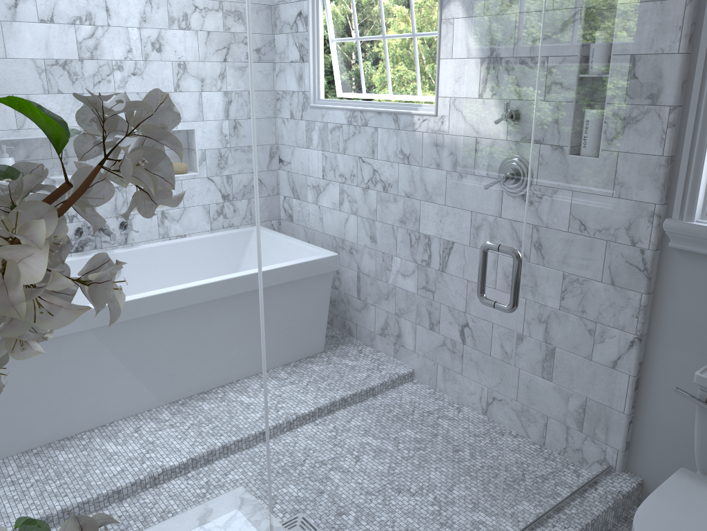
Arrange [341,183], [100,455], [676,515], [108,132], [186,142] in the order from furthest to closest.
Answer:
1. [186,142]
2. [341,183]
3. [100,455]
4. [676,515]
5. [108,132]

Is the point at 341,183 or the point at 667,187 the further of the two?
the point at 341,183

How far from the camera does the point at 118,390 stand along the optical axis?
3783 mm

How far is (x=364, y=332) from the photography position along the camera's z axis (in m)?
4.33

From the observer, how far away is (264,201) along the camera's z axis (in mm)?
5099

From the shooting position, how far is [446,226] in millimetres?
4224

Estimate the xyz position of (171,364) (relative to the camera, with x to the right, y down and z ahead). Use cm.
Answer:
(-115, 63, 387)

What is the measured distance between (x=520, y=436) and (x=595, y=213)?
1.59m

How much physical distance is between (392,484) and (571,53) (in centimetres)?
328

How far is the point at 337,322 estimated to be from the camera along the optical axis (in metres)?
4.51

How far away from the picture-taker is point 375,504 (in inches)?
119

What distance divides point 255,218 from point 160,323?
4.59ft

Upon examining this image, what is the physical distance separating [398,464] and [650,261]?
69.4 inches

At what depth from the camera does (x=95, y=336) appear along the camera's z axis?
12.7ft

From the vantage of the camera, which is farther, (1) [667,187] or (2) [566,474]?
(2) [566,474]

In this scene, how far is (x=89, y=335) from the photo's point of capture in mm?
3856

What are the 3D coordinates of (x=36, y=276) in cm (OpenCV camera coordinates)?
(-23, 1, 44)

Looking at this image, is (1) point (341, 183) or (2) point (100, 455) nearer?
(2) point (100, 455)

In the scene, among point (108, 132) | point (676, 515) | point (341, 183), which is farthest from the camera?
point (341, 183)

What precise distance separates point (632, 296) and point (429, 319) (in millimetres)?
1445

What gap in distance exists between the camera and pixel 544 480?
379cm

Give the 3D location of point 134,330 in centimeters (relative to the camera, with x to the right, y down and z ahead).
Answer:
(-139, 42, 391)

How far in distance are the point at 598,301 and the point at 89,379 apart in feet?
10.9
